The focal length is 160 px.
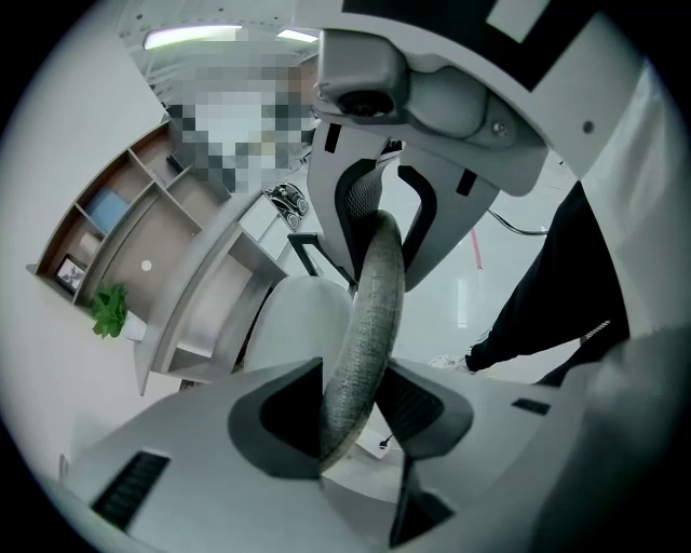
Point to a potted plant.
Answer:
[109,312]

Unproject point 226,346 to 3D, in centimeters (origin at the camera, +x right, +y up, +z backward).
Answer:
(-65.7, -38.0, -74.0)

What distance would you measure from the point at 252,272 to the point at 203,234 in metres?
0.42

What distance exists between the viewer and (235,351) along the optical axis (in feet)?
2.44

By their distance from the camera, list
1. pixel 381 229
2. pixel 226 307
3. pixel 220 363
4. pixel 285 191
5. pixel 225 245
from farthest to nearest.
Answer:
1. pixel 285 191
2. pixel 226 307
3. pixel 220 363
4. pixel 225 245
5. pixel 381 229

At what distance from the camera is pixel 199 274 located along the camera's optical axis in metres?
0.45

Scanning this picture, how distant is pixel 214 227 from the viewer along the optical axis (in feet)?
1.83

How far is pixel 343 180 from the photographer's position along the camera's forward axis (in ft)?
0.24

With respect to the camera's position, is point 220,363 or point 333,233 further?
point 220,363

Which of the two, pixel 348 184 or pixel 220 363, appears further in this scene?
pixel 220 363

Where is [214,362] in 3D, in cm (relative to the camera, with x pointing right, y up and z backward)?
(-70.6, -45.8, -67.7)

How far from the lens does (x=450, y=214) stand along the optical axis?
0.06 meters

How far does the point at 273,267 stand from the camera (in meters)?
0.82

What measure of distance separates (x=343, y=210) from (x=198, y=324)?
111.2 centimetres

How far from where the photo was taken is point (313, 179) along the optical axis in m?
0.08

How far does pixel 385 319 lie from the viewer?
9.2cm

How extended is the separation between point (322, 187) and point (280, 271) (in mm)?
840

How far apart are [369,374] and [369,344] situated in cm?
1.6
